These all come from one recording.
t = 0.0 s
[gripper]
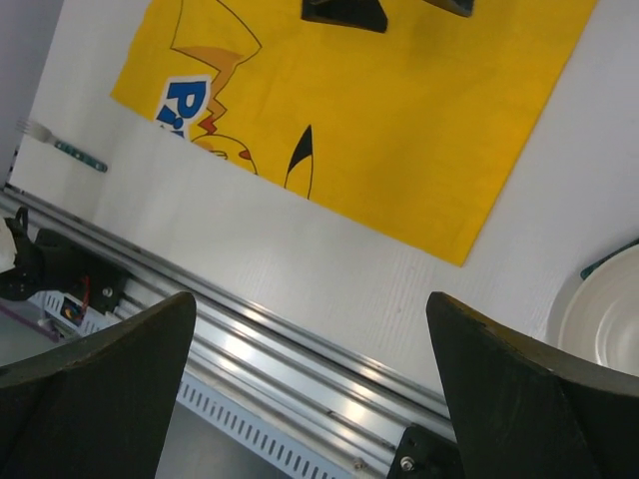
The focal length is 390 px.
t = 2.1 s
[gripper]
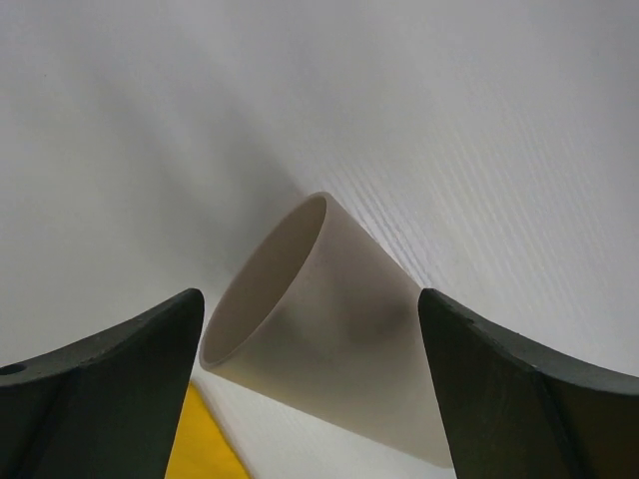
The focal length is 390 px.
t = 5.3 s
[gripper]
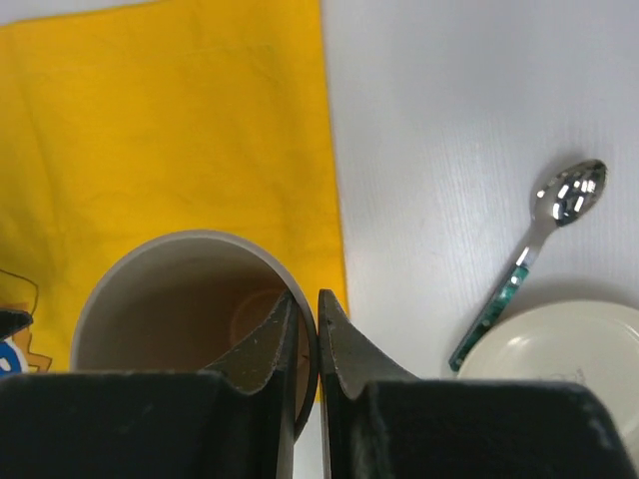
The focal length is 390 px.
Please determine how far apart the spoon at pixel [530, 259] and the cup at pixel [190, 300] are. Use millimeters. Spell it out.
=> two hundred eighty-two millimetres
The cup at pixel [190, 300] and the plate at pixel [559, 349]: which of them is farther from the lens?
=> the plate
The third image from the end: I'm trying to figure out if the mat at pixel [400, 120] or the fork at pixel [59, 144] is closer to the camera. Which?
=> the mat
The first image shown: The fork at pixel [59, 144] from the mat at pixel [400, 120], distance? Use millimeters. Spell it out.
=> five hundred thirty-eight millimetres
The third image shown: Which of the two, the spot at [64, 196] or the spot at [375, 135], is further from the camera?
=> the spot at [64, 196]
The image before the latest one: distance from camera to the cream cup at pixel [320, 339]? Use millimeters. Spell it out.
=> one hundred twenty-four millimetres
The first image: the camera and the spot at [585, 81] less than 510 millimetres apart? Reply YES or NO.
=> YES
